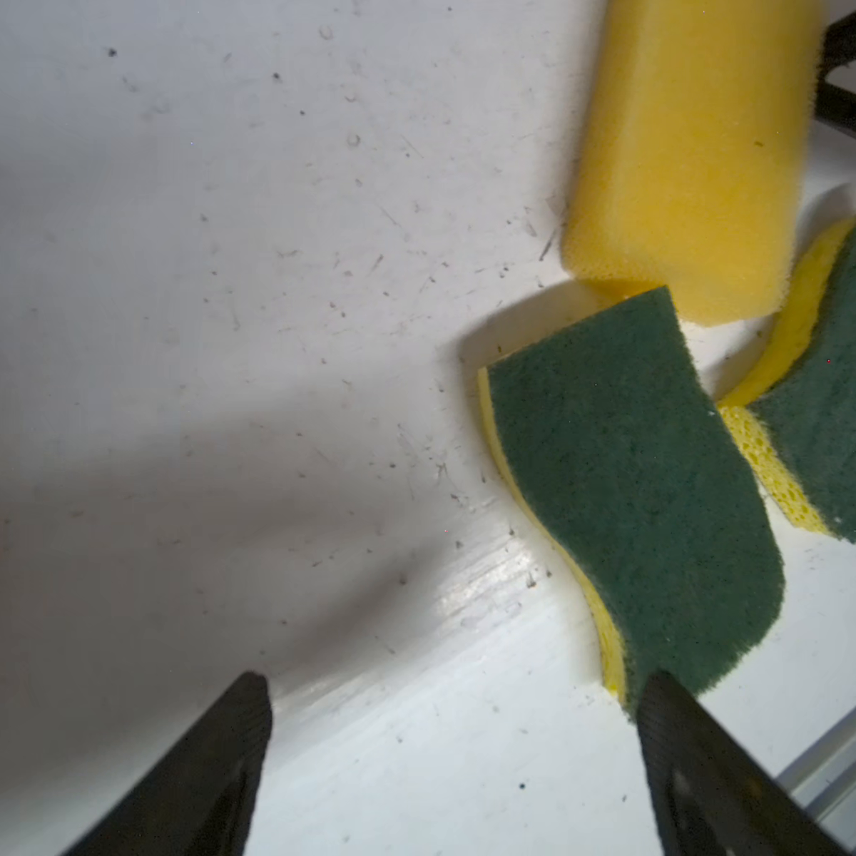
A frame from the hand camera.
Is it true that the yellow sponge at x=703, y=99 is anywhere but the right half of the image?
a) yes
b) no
b

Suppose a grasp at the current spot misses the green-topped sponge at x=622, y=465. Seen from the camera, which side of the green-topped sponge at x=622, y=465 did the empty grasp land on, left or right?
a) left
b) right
a

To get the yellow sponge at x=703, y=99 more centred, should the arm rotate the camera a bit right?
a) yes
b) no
a

